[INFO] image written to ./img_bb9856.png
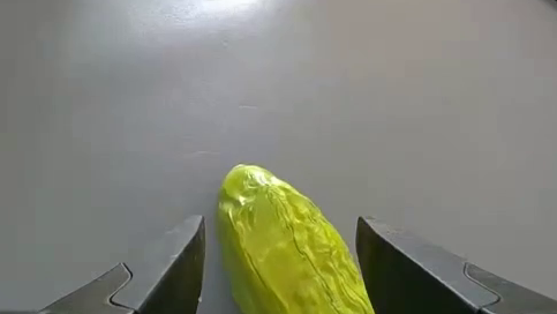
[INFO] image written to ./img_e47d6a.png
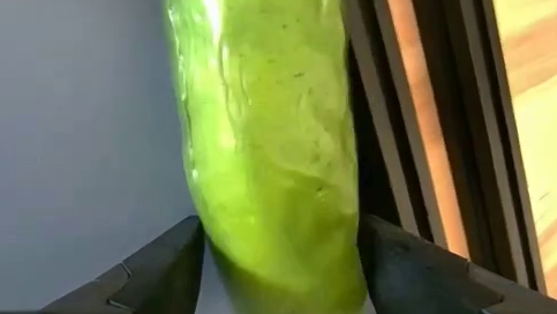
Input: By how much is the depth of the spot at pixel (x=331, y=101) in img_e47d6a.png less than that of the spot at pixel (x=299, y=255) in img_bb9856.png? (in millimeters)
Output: 50
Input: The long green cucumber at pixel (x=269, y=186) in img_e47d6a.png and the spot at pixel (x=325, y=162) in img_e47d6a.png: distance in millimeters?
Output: 14
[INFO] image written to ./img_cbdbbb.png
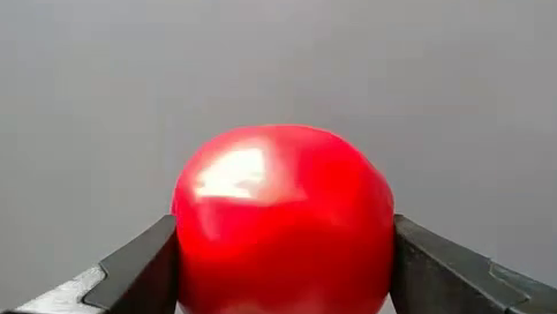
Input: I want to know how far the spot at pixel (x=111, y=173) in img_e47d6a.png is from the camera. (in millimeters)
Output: 103
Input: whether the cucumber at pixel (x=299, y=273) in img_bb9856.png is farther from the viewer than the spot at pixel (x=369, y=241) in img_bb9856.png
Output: yes
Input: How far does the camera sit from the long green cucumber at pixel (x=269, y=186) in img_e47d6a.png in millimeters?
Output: 83
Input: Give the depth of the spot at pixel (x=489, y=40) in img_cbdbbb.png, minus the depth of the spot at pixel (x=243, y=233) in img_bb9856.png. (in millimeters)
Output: 73
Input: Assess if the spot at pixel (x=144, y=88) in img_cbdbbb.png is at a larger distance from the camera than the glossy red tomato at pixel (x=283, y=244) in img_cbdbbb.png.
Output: yes
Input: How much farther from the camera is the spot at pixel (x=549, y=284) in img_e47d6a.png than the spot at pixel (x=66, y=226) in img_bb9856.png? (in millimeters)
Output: 30
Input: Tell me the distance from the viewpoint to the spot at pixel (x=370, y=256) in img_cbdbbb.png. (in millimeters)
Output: 87
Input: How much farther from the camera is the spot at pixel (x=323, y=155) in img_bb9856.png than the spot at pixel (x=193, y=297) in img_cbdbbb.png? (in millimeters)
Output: 126
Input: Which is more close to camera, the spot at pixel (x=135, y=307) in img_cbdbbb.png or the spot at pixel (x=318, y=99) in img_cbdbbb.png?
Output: spot at pixel (x=135, y=307) in img_cbdbbb.png
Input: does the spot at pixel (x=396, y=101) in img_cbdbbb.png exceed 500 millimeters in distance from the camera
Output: no
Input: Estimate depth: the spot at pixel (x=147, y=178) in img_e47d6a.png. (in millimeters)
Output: 107
